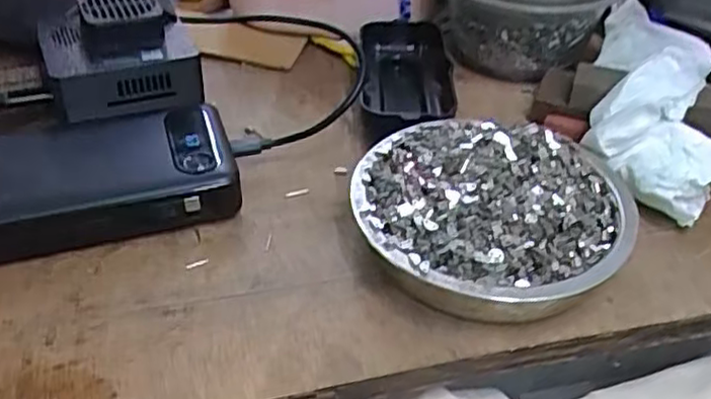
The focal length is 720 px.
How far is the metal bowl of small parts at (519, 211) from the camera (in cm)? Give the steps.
Opposite edges: (352, 215), (639, 215)
Physical span ≈ 12.9 cm
Apparent span = 639 − 352 = 287 px
Depth = focal length × physical span / apparent span = 720 × 12.9 / 287 = 32.4 cm
